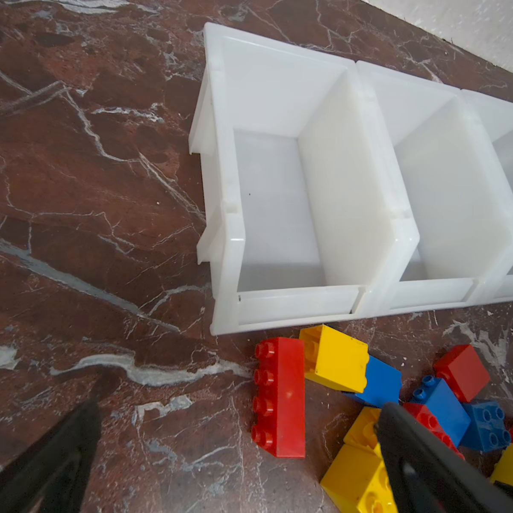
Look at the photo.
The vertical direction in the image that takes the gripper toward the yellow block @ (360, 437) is down.
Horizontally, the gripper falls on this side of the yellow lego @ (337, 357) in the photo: left
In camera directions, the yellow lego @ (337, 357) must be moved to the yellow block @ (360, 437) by 1 in right, 2 in down and 0 in forward.
